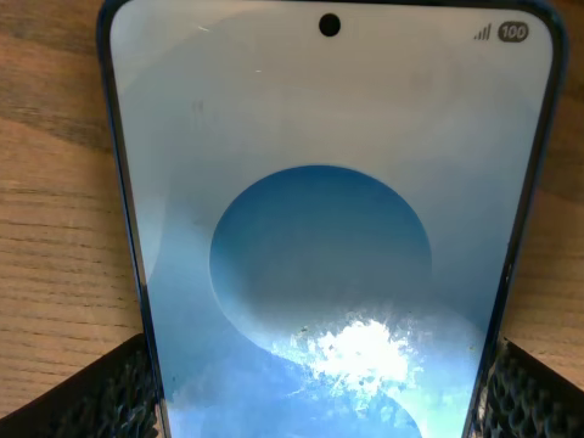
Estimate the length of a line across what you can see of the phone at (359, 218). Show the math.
Real size ≈ 7.3 cm
Edge pixels: (127, 218), (524, 218)
Size in pixels = 524 - 127 = 397 px
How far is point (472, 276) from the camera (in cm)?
7.6
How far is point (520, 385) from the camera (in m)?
0.075
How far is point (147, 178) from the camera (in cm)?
6.9
